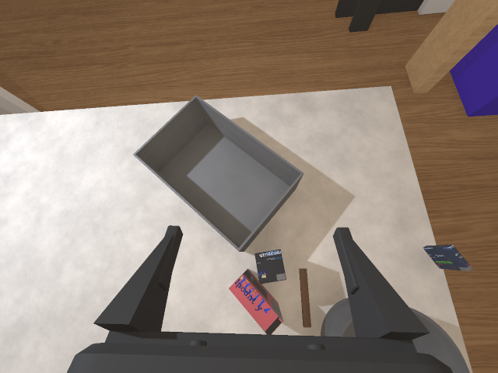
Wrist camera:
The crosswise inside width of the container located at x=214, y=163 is 0.155m.
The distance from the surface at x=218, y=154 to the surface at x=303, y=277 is 0.300m.
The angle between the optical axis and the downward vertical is 17°.
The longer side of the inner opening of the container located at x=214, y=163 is 0.247m.
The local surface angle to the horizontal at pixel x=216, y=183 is 0°.
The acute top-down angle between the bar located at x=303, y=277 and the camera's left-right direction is 90°.
